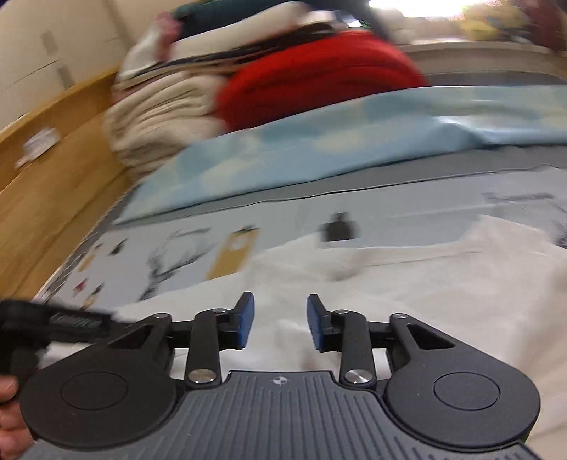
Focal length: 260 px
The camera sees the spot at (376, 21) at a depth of 21 inches.
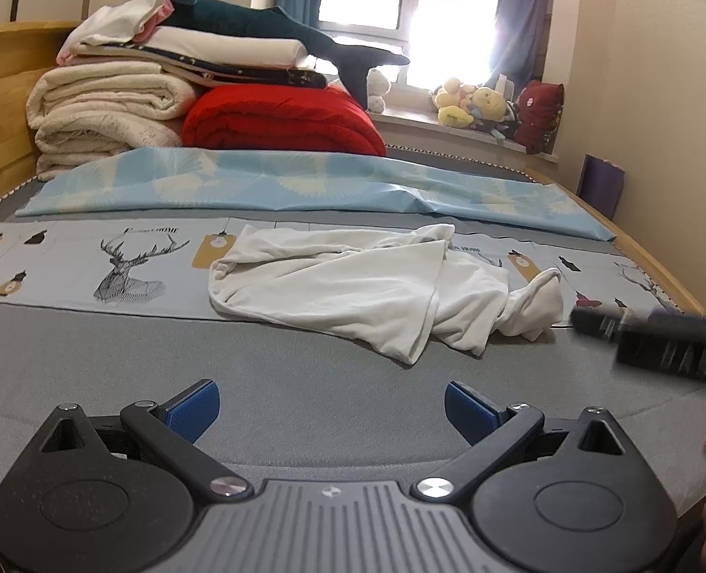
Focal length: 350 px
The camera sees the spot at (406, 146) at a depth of 54 inches.
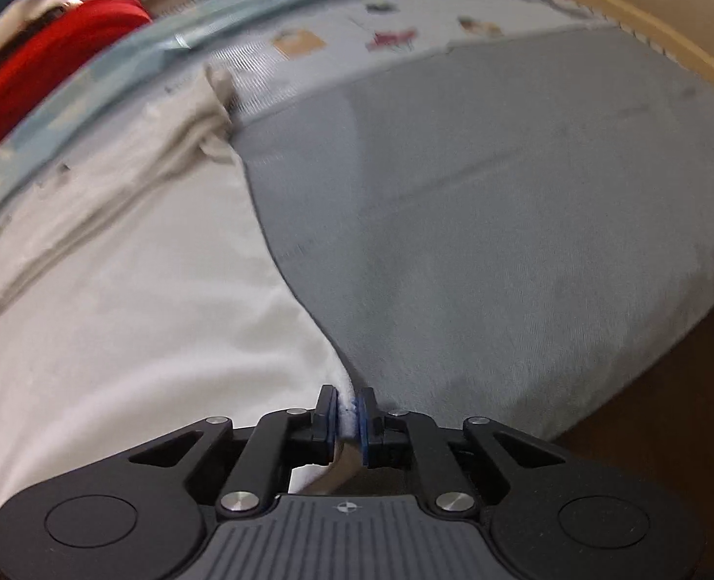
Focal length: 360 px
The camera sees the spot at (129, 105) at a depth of 19 inches.
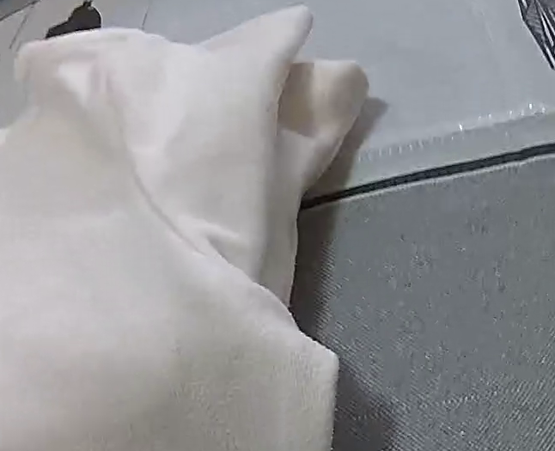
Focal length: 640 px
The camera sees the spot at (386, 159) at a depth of 9 inches.
